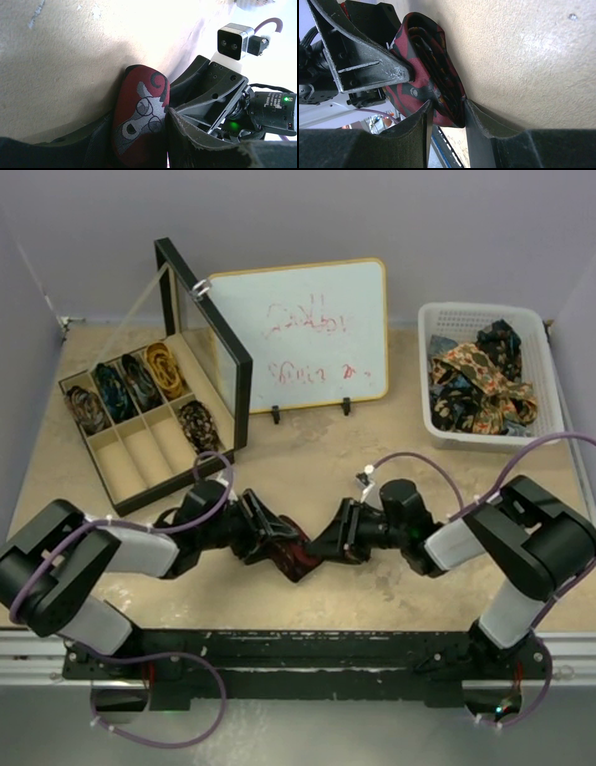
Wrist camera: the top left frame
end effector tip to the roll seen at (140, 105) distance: 0.04 m
